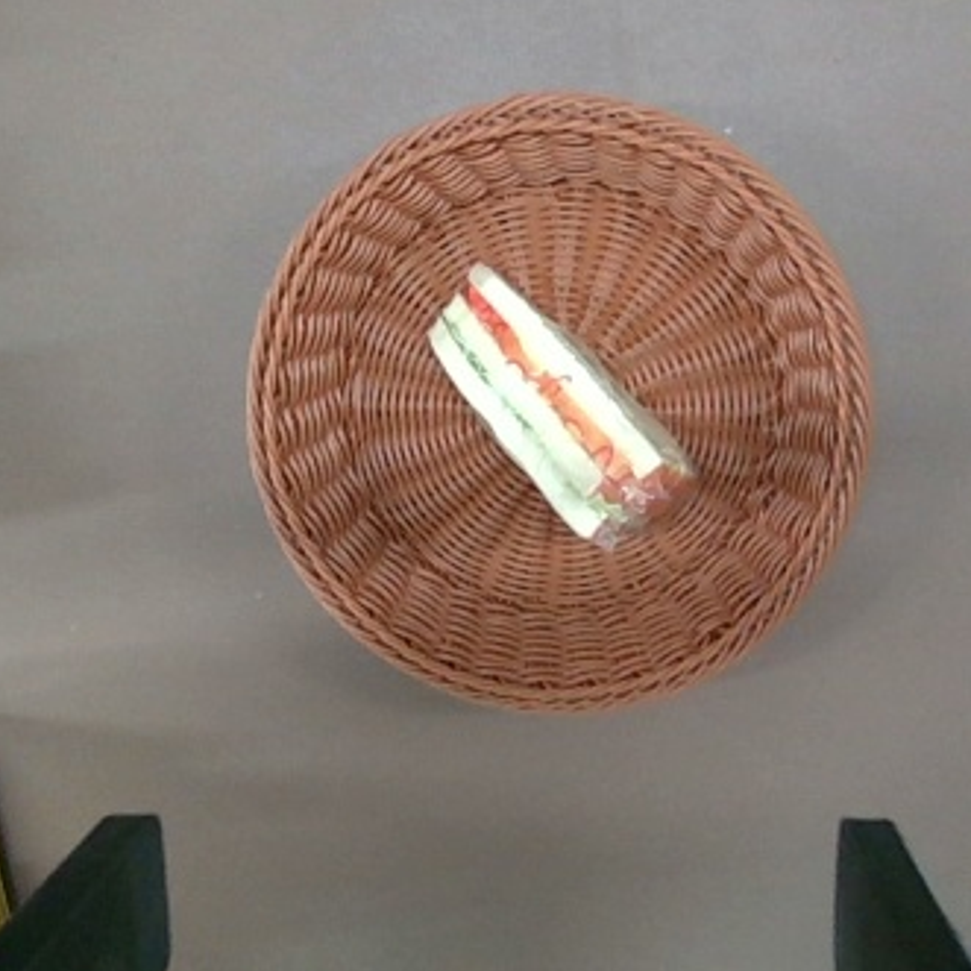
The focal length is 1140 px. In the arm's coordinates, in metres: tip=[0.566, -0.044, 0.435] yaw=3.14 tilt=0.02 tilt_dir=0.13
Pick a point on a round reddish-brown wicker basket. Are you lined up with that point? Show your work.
Round reddish-brown wicker basket: at (635, 227)
Where the gripper would land: (573, 469)
Gap right in the picture ≈ 0.029 m
Gap up in the picture ≈ 0.102 m
Picture right, in the arm's axes = (cos(yaw), sin(yaw)) = (cos(3.14), sin(3.14)) = (-1.000, 0.002)
Picture up, in the arm's axes = (-sin(yaw), cos(yaw)) = (-0.002, -1.000)
Move = gap right × picture right + gap up × picture up = 0.029 × (-1.000, 0.002) + 0.102 × (-0.002, -1.000) = (-0.029, -0.102) m
New position = tip + move = (0.566, -0.044) + (-0.029, -0.102) = (0.537, -0.146) m
Length of the move = √((-0.029)² + (-0.102)²) = 0.106 m
Lined up (within 0.02 m)? 0.106 ≥ 0.02, so no
